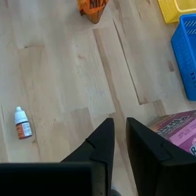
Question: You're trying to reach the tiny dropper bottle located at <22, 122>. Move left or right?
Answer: Compared with the jaws, the tiny dropper bottle located at <22, 122> is off to the left.

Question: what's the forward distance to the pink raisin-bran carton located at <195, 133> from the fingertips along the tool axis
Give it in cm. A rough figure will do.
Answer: Projected onto the approach axis, the distance from the fingertips to the pink raisin-bran carton located at <195, 133> comes to 6 centimetres.

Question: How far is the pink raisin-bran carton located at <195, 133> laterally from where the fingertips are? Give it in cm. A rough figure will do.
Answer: The left/right gap between the gripper fingers and the pink raisin-bran carton located at <195, 133> measures 8 centimetres to the right.

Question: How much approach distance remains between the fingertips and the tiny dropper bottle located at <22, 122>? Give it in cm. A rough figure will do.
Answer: The gripper's remaining advance to be level with the tiny dropper bottle located at <22, 122> is 13 centimetres.

